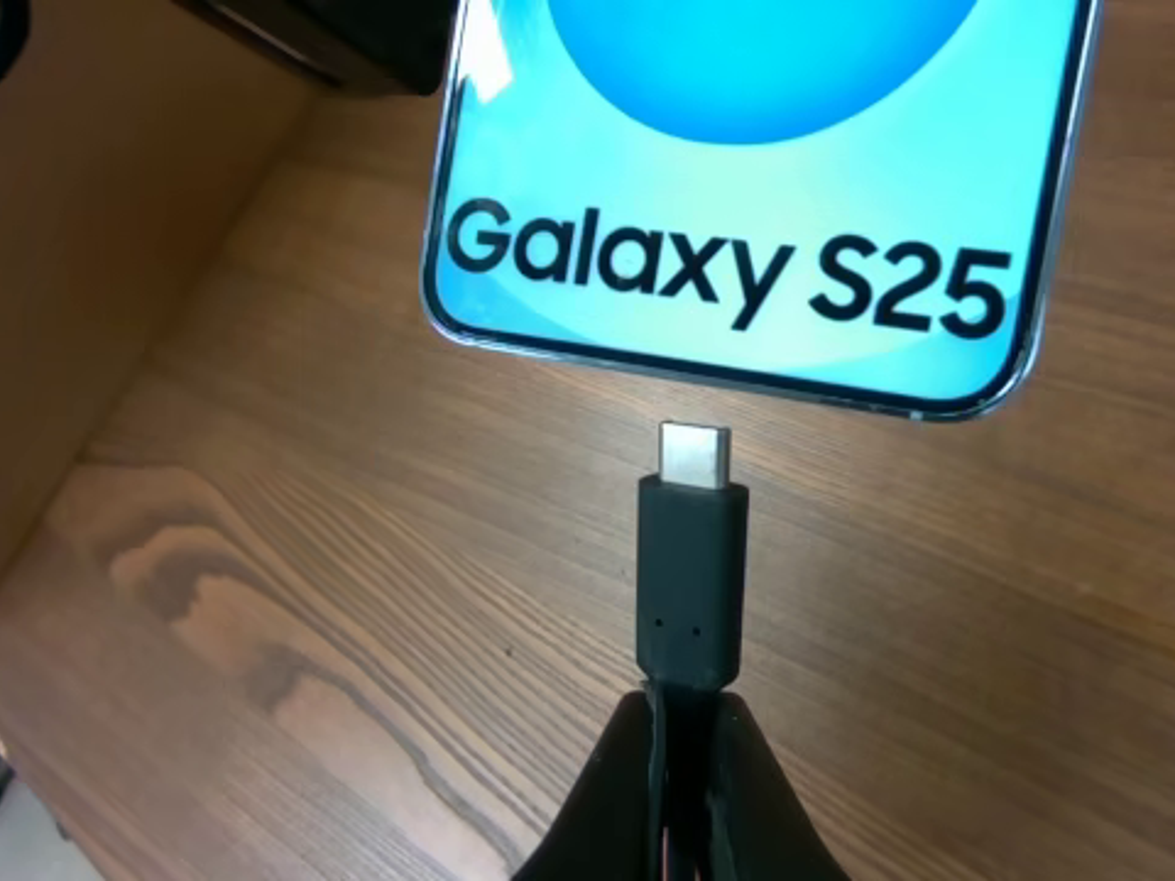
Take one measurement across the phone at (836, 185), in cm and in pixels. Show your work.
True size ~ 7.1 cm
Endpoints: (440, 130), (1058, 216)
Size in pixels = sqrt((1058 - 440)**2 + (216 - 130)**2) = 624 px
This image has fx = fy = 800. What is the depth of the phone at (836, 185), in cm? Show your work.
Distance = focal length * true size / size in pixels = 800 * 7.1 / 624 = 9.1 cm
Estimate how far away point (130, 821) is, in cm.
51.9
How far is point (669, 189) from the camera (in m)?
0.088
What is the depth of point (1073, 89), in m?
0.077
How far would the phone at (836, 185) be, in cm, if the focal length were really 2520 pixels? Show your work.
Distance = focal length * true size / size in pixels = 2520 * 7.1 / 624 = 28.7 cm
